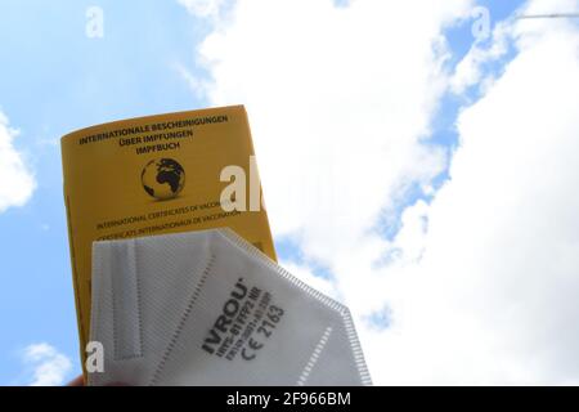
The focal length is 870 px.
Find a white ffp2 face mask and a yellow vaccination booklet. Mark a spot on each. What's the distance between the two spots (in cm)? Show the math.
White ffp2 face mask: pixel (215, 317), depth: about 37.6 cm
Yellow vaccination booklet: pixel (156, 186), depth: about 44.0 cm
Offset across the image: about 6.8 cm
Depth offset = 44.0 - 37.6 = 6.4 cm
Straight-line distance = sqrt(offset across the image^2 + depth offset^2) = sqrt(6.8^2 + 6.4^2) = 9.3 cm
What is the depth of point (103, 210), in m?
0.437
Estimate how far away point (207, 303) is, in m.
0.376
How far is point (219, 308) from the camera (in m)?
0.377
